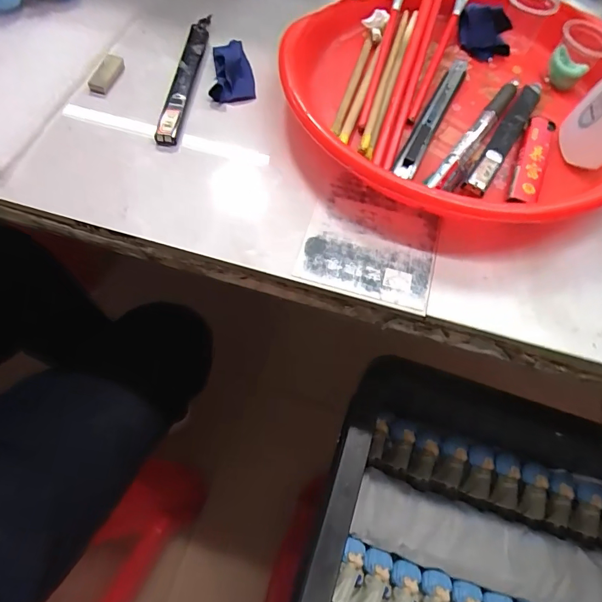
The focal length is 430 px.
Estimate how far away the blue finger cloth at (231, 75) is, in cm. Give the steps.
Edges: (231, 40), (231, 103)
True size across the view ≈ 4.8 cm
Apparent size = 103 - 40 = 63 px
Distance = focal length · true size / apparent size = 430 · 4.8 / 63 = 32.8 cm
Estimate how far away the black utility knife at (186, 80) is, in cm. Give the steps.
Edges: (202, 18), (163, 146)
True size across the view ≈ 9.9 cm
Apparent size = √((202 - 163)² + (146 - 18)²) = 134 px
Distance = focal length · true size / apparent size = 430 · 9.9 / 134 = 31.8 cm
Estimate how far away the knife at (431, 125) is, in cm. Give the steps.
Edges: (461, 59), (400, 178)
True size across the view ≈ 9.5 cm
Apparent size = √((461 - 400)² + (178 - 59)²) = 134 px
Distance = focal length · true size / apparent size = 430 · 9.5 / 134 = 30.5 cm
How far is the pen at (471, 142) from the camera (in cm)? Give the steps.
Edges: (517, 82), (431, 188)
True size across the view ≈ 9.4 cm
Apparent size = √((517 - 431)² + (188 - 82)²) = 136 px
Distance = focal length · true size / apparent size = 430 · 9.4 / 136 = 29.7 cm
